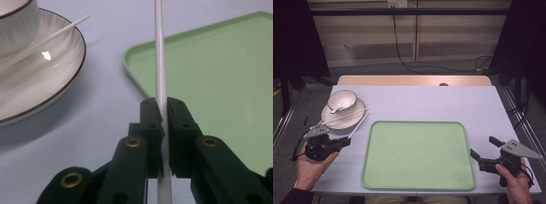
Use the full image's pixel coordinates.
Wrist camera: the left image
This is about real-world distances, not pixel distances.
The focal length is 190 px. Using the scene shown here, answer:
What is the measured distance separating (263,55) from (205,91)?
6.22 inches

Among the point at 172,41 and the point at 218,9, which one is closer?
the point at 172,41

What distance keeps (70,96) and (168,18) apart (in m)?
0.236

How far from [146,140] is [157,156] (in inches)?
0.42

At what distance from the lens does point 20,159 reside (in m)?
0.158

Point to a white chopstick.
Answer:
(159, 51)

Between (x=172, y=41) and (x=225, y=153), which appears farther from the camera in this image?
(x=172, y=41)

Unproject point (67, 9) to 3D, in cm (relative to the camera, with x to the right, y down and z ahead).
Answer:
(-11.1, -15.0, 30.2)

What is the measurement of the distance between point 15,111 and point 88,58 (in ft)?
0.348

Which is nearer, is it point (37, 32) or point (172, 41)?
point (37, 32)

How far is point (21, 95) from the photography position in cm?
18.9

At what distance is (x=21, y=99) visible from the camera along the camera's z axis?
0.186m

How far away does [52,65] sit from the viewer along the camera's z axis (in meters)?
0.217

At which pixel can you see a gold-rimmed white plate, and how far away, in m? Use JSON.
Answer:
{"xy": [47, 85], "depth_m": 0.198}

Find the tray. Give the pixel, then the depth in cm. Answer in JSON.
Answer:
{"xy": [240, 76], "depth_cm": 26.1}

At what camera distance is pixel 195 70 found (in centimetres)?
25.4

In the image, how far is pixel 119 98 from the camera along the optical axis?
0.211m

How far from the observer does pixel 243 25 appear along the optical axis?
354 mm

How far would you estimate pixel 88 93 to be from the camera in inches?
8.19

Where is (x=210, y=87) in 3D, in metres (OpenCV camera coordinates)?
(0.097, -0.020, 0.239)
